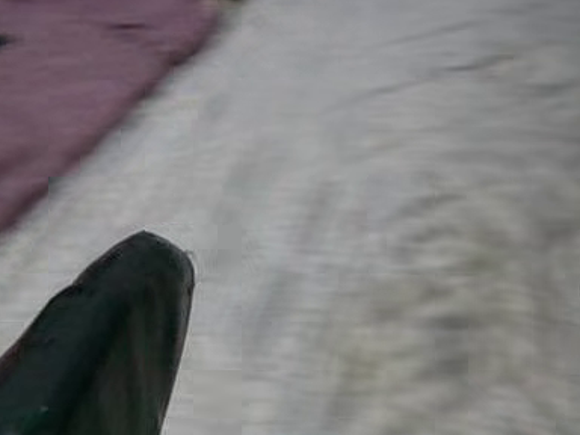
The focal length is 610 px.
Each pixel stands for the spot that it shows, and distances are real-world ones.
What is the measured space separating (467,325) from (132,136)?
410 mm

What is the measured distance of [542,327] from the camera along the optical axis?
19.39 inches

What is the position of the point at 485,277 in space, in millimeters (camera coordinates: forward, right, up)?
(532, 173, -53)

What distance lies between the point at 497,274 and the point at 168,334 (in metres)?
0.49

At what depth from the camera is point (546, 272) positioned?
21.06 inches

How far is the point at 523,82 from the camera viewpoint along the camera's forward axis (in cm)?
76.2

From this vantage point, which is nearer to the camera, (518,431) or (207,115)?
(518,431)

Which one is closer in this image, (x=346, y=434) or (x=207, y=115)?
(x=346, y=434)

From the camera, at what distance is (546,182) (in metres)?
0.62

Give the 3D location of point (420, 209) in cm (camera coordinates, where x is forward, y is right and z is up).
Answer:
(59.7, 12.8, 0.8)

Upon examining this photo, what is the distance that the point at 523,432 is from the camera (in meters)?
0.43

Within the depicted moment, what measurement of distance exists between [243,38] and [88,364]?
0.82 m

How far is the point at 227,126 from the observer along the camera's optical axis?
0.70 m

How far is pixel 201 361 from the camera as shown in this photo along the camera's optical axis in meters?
0.48

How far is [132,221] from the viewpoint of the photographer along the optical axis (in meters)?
0.59

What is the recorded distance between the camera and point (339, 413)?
1.452ft

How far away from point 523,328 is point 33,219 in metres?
0.45

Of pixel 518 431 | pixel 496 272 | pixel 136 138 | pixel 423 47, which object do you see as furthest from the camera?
pixel 423 47

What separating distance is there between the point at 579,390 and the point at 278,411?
0.23 meters

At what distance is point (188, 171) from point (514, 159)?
34.5 cm

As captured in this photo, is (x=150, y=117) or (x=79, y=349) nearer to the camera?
(x=79, y=349)

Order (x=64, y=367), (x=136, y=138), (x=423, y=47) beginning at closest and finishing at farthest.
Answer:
(x=64, y=367) < (x=136, y=138) < (x=423, y=47)

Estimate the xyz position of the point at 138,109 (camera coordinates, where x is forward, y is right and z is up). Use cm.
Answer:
(72.7, -17.2, 12.2)
